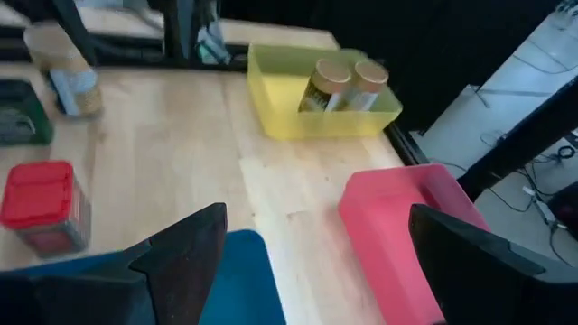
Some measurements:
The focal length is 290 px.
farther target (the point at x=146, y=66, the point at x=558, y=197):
point at x=558, y=197
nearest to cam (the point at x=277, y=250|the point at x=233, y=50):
point at x=277, y=250
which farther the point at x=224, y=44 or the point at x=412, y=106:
point at x=412, y=106
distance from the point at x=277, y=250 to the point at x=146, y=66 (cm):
38.6
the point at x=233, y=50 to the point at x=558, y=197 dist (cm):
239.7
